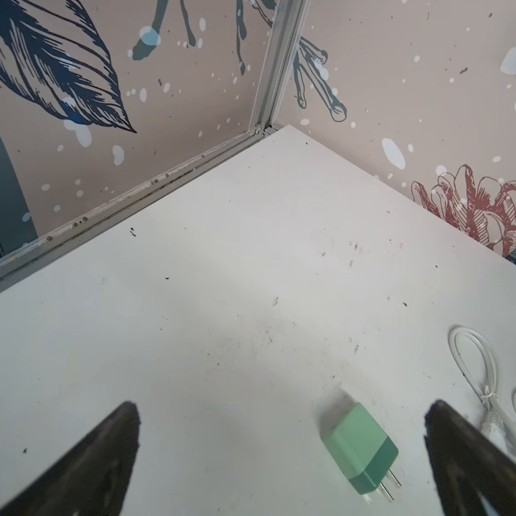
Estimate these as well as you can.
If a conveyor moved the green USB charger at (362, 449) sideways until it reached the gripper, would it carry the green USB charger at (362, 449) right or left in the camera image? Left.
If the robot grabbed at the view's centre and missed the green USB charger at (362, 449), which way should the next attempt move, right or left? Right.
